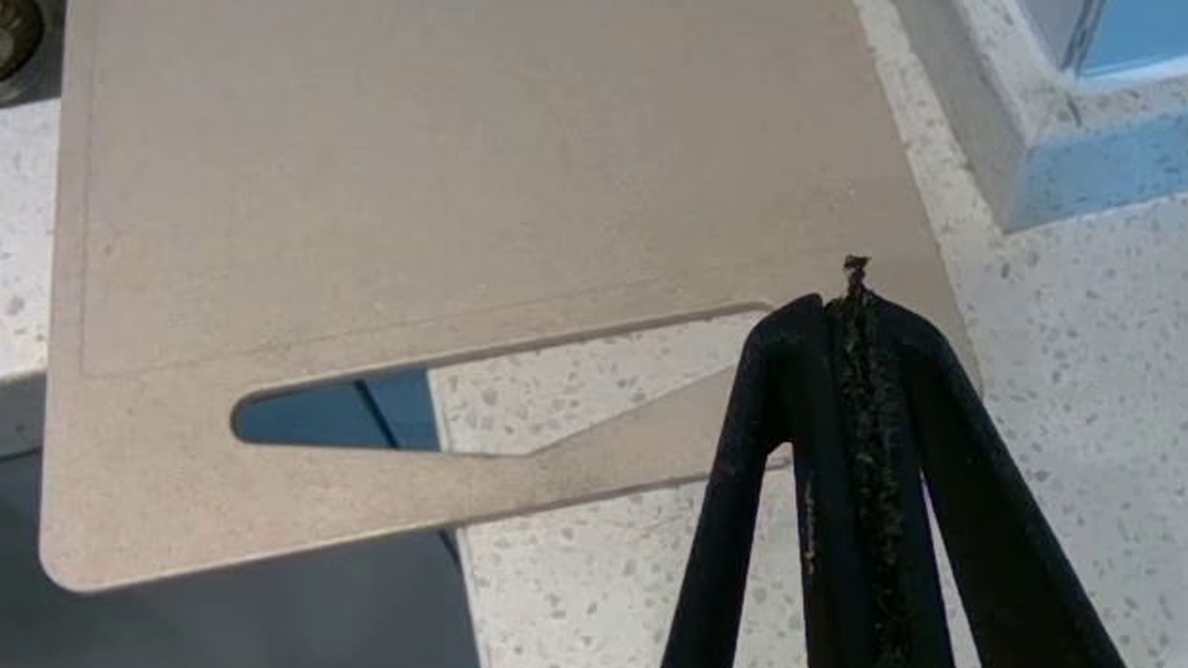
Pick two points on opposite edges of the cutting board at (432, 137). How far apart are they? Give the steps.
Actual size ≈ 24.8 cm
Edges: (64, 137), (898, 137)
Size in pixels = 898 - 64 = 834 px
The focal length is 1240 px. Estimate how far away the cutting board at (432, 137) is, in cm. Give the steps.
Distance = focal length × actual size / size in pixels = 1240 × 24.8 / 834 = 36.9 cm
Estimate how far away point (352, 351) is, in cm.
33.5
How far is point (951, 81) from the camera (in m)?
0.355
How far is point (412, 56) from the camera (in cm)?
37.8
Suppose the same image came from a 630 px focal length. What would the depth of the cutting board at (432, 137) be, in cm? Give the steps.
Distance = focal length × actual size / size in pixels = 630 × 24.8 / 834 = 18.7 cm
